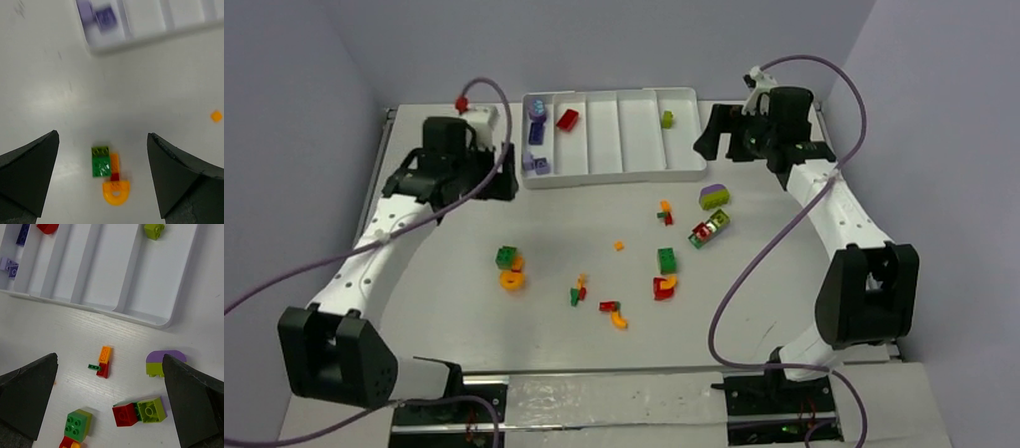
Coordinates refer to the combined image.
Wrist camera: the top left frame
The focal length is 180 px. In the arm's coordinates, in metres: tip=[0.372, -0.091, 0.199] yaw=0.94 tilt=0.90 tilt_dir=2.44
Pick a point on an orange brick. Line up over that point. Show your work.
Orange brick: pixel (115, 164)
Where the gripper would land: (97, 124)
Gap right in the picture ≈ 0.031 m
Gap up in the picture ≈ -0.071 m
Picture right, in the arm's axes = (cos(yaw), sin(yaw)) = (cos(0.94), sin(0.94)) = (0.590, 0.808)
Picture up, in the arm's axes = (-sin(yaw), cos(yaw)) = (-0.808, 0.590)
Move = gap right × picture right + gap up × picture up = 0.031 × (0.590, 0.808) + (-0.071) × (-0.808, 0.590) = (0.076, -0.017) m
Target = tip + move = (0.372, -0.091) + (0.076, -0.017) = (0.448, -0.108) m
Length of the move = √(0.076² + (-0.017)²) = 0.078 m
Already lined up (within 0.02 m)? 0.078 ≥ 0.02, so no
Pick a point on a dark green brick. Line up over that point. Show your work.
Dark green brick: pixel (100, 161)
Where the gripper would land: (97, 124)
Gap right in the picture ≈ 0.004 m
Gap up in the picture ≈ -0.059 m
Picture right, in the arm's axes = (cos(yaw), sin(yaw)) = (cos(0.94), sin(0.94)) = (0.590, 0.808)
Picture up, in the arm's axes = (-sin(yaw), cos(yaw)) = (-0.808, 0.590)
Move = gap right × picture right + gap up × picture up = 0.004 × (0.590, 0.808) + (-0.059) × (-0.808, 0.590) = (0.050, -0.032) m
Target = tip + move = (0.372, -0.091) + (0.050, -0.032) = (0.422, -0.123) m
Length of the move = √(0.050² + (-0.032)²) = 0.059 m
Already lined up (within 0.02 m)? 0.059 ≥ 0.02, so no
